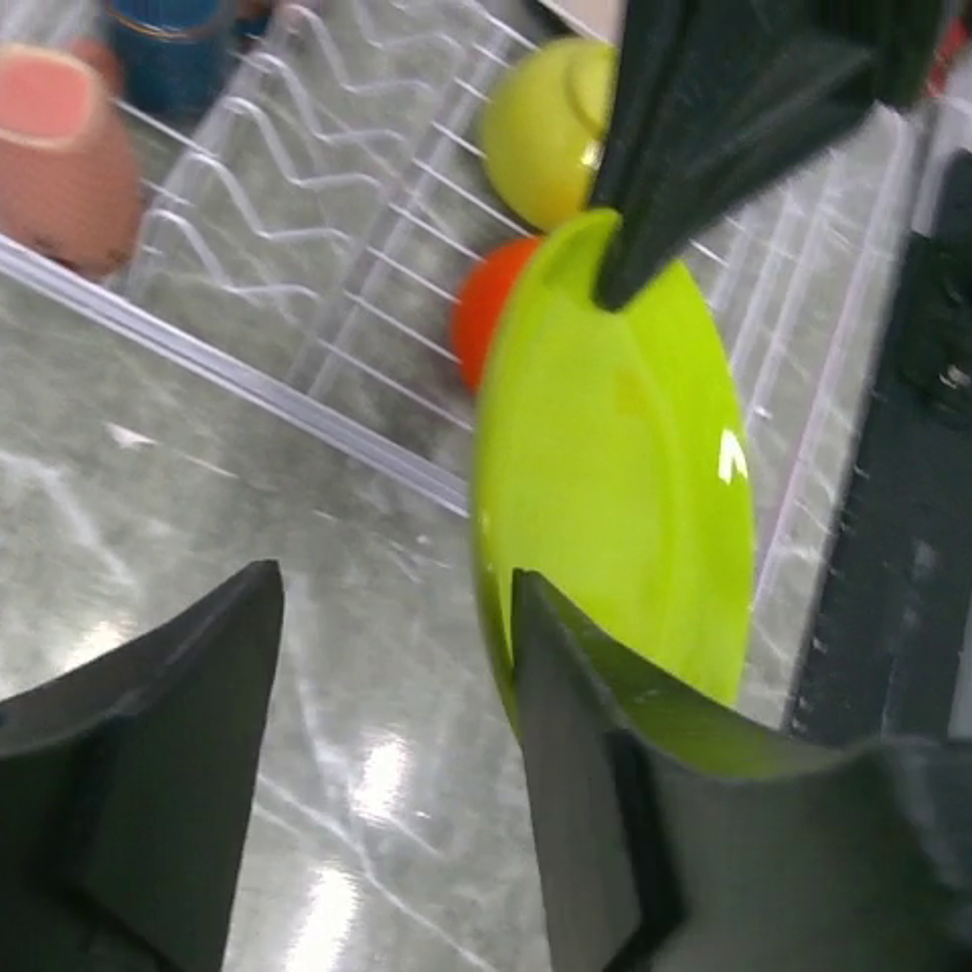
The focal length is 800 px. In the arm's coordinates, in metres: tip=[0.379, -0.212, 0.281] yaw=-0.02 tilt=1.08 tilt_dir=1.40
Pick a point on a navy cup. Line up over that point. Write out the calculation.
Navy cup: pixel (177, 41)
Where the gripper would land: (270, 615)
Error right in the image ≈ -0.061 m
Error up in the image ≈ 0.246 m
Image right, in the arm's axes = (cos(yaw), sin(yaw)) = (cos(-0.02), sin(-0.02)) = (1.000, -0.020)
Image up, in the arm's axes = (-sin(yaw), cos(yaw)) = (0.020, 1.000)
Move = error right × image right + error up × image up = -0.061 × (1.000, -0.020) + 0.246 × (0.020, 1.000) = (-0.056, 0.247) m
Target = tip + move = (0.379, -0.212) + (-0.056, 0.247) = (0.323, 0.035) m
Distance to move = √((-0.056)² + 0.247²) = 0.253 m
Lined up to begin with (within 0.02 m)? 0.253 ≥ 0.02, so no
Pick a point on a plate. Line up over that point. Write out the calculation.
Plate: pixel (622, 448)
Where the gripper would land: (270, 615)
Error right in the image ≈ 0.076 m
Error up in the image ≈ 0.043 m
Image right, in the arm's axes = (cos(yaw), sin(yaw)) = (cos(-0.02), sin(-0.02)) = (1.000, -0.020)
Image up, in the arm's axes = (-sin(yaw), cos(yaw)) = (0.020, 1.000)
Move = error right × image right + error up × image up = 0.076 × (1.000, -0.020) + 0.043 × (0.020, 1.000) = (0.077, 0.041) m
Target = tip + move = (0.379, -0.212) + (0.077, 0.041) = (0.456, -0.171) m
Distance to move = √(0.077² + 0.041²) = 0.087 m
Lined up to begin with (within 0.02 m)? 0.087 ≥ 0.02, so no
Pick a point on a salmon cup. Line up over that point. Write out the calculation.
Salmon cup: pixel (55, 183)
Where the gripper would land: (270, 615)
Error right in the image ≈ -0.099 m
Error up in the image ≈ 0.160 m
Image right, in the arm's axes = (cos(yaw), sin(yaw)) = (cos(-0.02), sin(-0.02)) = (1.000, -0.020)
Image up, in the arm's axes = (-sin(yaw), cos(yaw)) = (0.020, 1.000)
Move = error right × image right + error up × image up = -0.099 × (1.000, -0.020) + 0.160 × (0.020, 1.000) = (-0.096, 0.162) m
Target = tip + move = (0.379, -0.212) + (-0.096, 0.162) = (0.283, -0.050) m
Distance to move = √((-0.096)² + 0.162²) = 0.188 m
Lined up to begin with (within 0.02 m)? 0.188 ≥ 0.02, so no
